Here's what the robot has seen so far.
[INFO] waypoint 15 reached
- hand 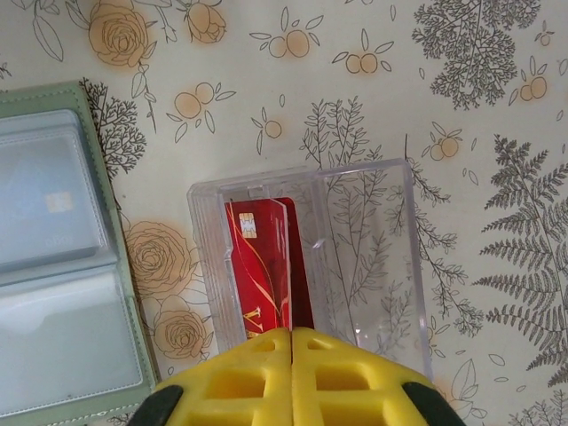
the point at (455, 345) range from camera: 199 millimetres
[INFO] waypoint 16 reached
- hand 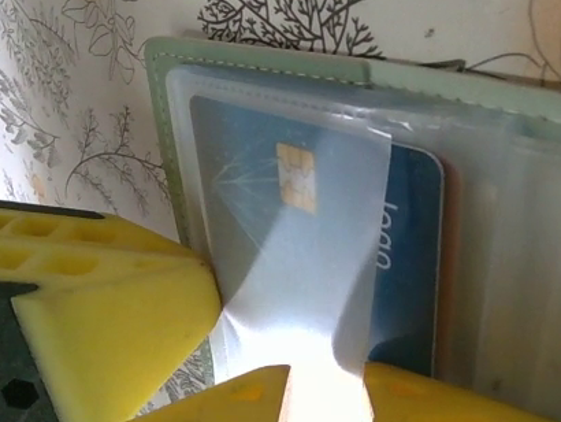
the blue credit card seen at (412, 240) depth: 80 millimetres
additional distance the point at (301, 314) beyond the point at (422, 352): 20 millimetres
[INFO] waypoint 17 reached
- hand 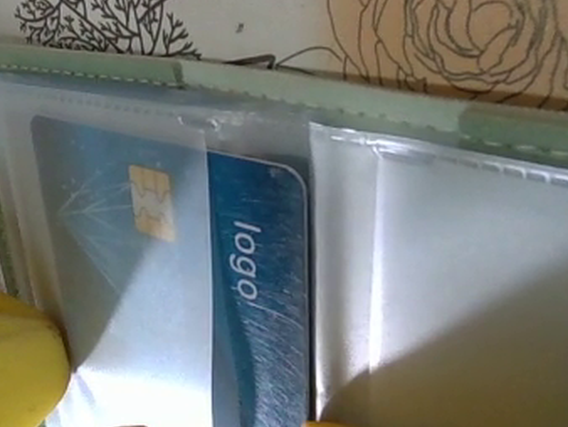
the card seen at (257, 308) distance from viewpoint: 92 millimetres
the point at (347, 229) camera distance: 81 millimetres
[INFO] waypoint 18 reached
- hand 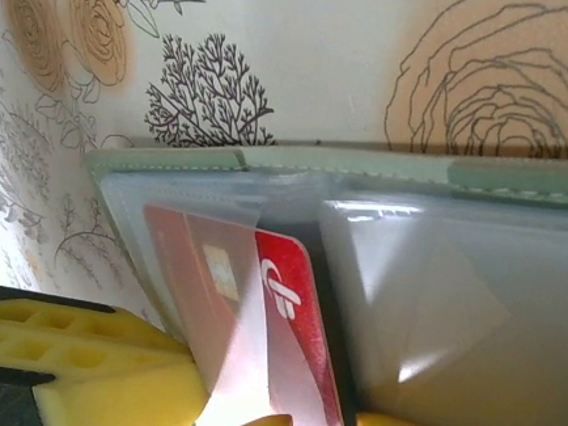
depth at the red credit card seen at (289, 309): 91 millimetres
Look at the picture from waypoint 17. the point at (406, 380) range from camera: 84 millimetres
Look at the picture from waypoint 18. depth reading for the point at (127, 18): 116 millimetres
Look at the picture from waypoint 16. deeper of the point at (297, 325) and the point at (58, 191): the point at (58, 191)
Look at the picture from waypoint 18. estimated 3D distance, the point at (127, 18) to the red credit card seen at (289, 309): 73 millimetres
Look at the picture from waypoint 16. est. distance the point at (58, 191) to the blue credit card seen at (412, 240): 188 millimetres
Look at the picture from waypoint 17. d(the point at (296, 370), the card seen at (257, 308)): 10 millimetres
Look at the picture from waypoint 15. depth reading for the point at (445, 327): 197 millimetres
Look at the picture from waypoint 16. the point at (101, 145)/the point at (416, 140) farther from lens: the point at (101, 145)
